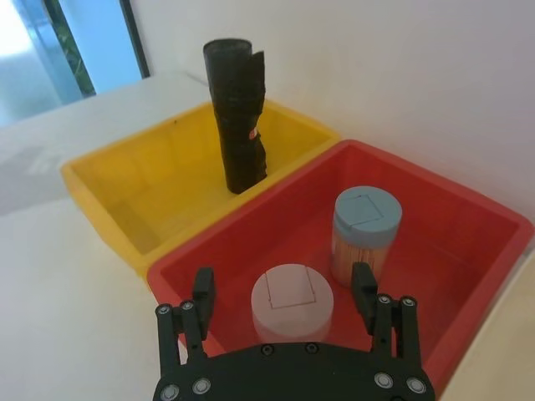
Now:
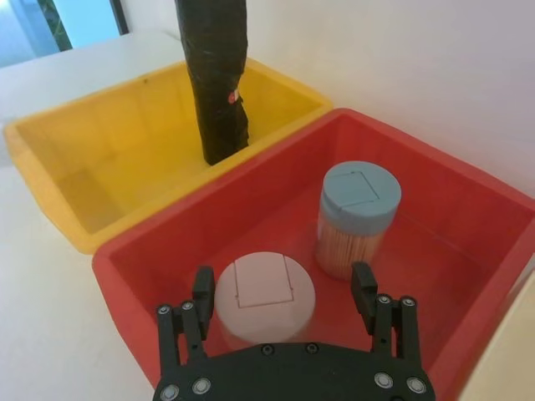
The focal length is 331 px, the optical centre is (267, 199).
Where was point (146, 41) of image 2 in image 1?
[168, 83]
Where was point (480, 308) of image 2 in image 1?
[471, 305]
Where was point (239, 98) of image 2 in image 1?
[258, 134]
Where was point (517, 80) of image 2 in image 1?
[496, 112]
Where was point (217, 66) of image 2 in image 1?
[240, 110]
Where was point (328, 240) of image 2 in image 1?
[341, 254]
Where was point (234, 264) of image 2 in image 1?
[265, 274]
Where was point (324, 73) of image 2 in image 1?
[331, 108]
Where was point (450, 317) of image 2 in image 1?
[454, 319]
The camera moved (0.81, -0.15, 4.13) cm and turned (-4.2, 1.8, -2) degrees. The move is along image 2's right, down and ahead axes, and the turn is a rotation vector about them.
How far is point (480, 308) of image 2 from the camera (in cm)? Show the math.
Same point in image 1: (471, 305)
Lens distortion: small
Without the rotation = (471, 305) rotated by (4.2, -1.8, 2) degrees = (450, 284)
Disparity in x = 450 - 480 = -30 px
Pixels from centre = 450 - 267 = 183 px
Depth = (focal length · move right - pixels from centre · move ahead) / disparity = (331 · 0.81 - 183 · 4.13) / (-30) = (268.11 - 755.79) / (-30) = -487.68 / (-30) = 16.3 cm
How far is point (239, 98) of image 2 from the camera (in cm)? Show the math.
Same point in image 1: (258, 134)
Lens distortion: small
Without the rotation = (258, 134) rotated by (4.2, -1.8, 2) degrees = (250, 108)
Disparity in x = 250 - 239 = 11 px
Pixels from centre = 250 - 267 = -17 px
Depth = (focal length · move right - pixels from centre · move ahead) / disparity = (331 · 0.81 - (-17) · 4.13) / 11 = (268.11 - (-70.21)) / 11 = 338.32 / 11 = 30.8 cm
